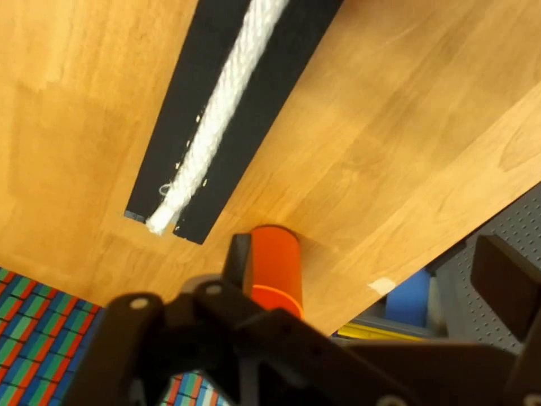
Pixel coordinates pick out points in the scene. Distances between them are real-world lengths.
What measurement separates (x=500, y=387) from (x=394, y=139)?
0.268 m

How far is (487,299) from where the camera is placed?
146 mm

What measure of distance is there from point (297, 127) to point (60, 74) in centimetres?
19.1

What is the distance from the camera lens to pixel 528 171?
0.328 meters

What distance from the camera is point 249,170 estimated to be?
368 millimetres

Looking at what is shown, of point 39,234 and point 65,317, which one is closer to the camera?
point 39,234

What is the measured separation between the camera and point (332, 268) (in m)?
0.437

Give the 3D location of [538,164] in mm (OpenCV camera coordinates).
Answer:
(215, -31, 323)

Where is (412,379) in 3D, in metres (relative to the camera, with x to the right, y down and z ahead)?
(0.029, 0.036, 0.082)

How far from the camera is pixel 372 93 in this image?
12.00 inches

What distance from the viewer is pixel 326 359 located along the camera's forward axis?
81 mm

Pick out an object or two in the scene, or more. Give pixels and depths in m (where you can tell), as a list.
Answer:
- black bar [253,120]: 0.269 m
- rope [218,113]

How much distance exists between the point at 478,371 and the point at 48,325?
1.700 ft

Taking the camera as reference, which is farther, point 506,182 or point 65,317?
point 65,317

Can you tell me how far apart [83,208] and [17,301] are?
0.542 ft

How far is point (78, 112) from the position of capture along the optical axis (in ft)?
1.164

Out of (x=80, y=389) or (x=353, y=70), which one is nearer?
(x=80, y=389)

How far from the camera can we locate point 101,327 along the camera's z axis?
0.100m
